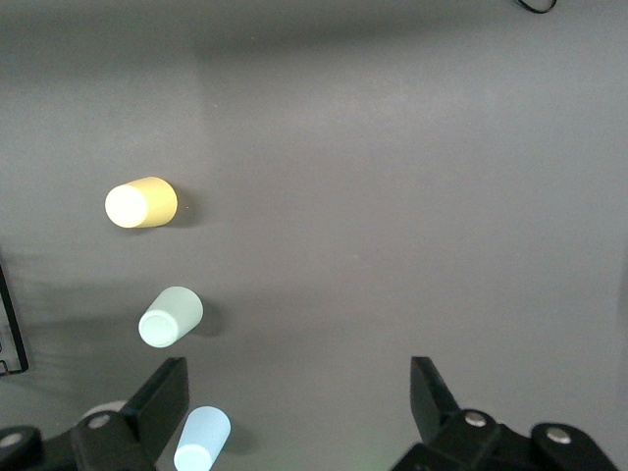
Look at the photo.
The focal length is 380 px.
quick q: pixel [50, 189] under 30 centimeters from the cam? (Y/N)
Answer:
N
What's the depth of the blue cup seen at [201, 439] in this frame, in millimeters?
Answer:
576 millimeters
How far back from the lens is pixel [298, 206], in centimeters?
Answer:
58.5 centimeters
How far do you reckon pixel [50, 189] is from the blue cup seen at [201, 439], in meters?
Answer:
0.448 meters
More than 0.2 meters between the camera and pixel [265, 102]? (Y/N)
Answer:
Y
